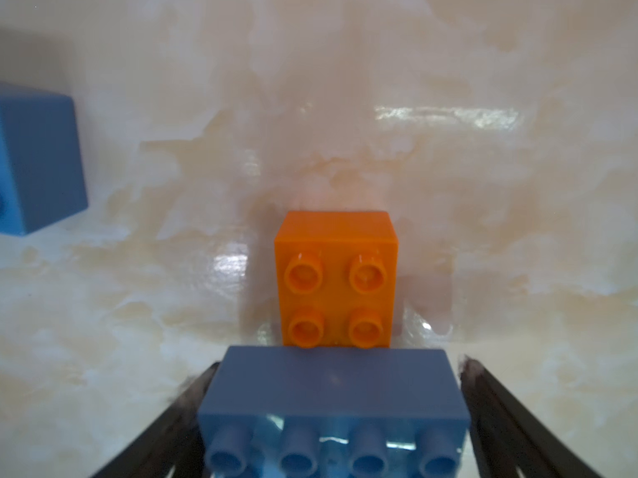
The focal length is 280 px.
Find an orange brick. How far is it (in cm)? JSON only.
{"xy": [335, 249], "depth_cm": 7.2}
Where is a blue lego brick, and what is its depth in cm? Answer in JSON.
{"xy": [12, 186], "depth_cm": 6.7}
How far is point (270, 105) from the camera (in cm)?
7.9
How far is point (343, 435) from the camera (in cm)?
6.6
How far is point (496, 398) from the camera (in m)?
0.08
